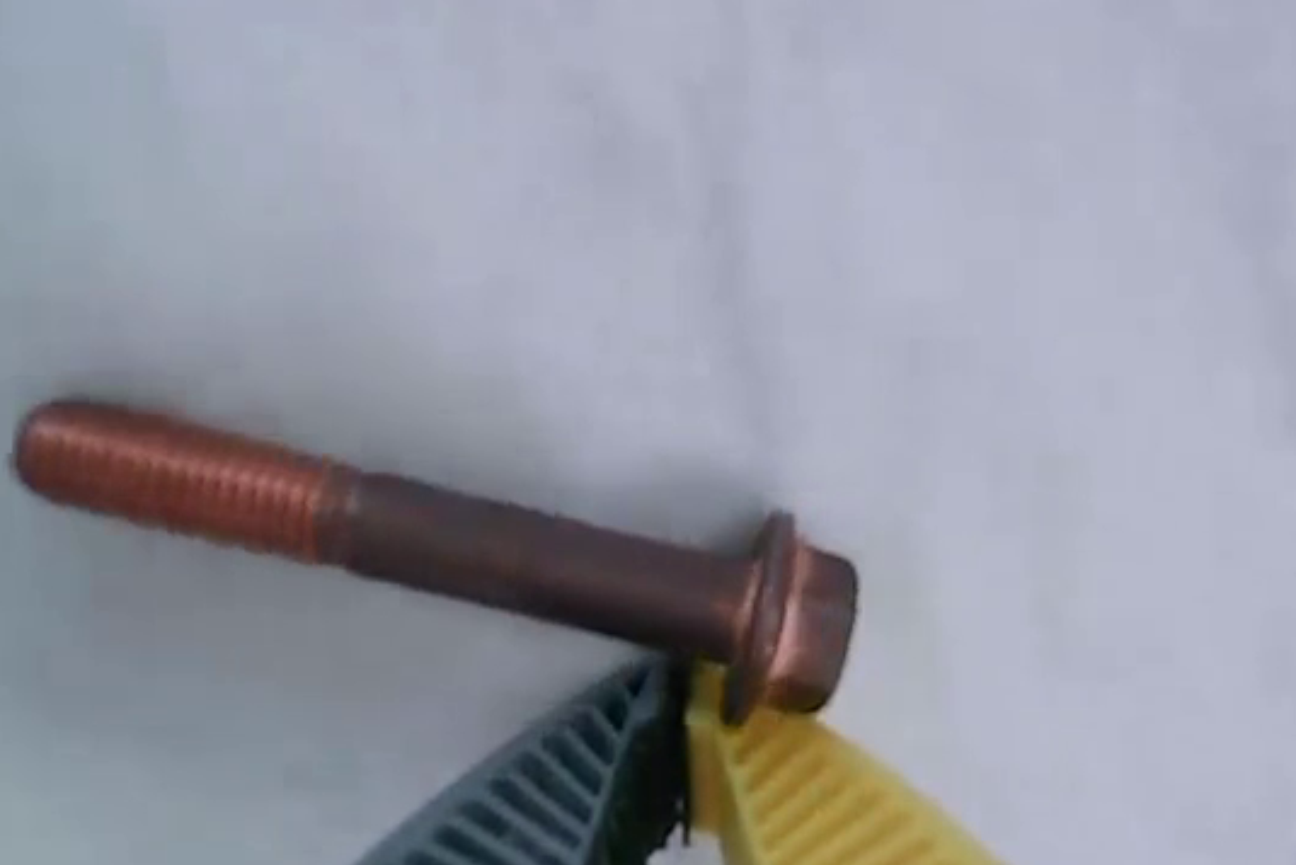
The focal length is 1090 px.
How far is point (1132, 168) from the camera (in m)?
0.100
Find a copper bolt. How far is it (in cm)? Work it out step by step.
Position in the image: (461, 546)
Edge pixels: (75, 399), (848, 644)
Size in pixels = √((848 - 75)² + (644 - 399)²) = 811 px
Actual size ≈ 7.9 cm
Distance from the camera = focal length × actual size / size in pixels = 1090 × 7.9 / 811 = 10.6 cm
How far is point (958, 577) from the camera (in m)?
0.117
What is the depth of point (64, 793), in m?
0.127
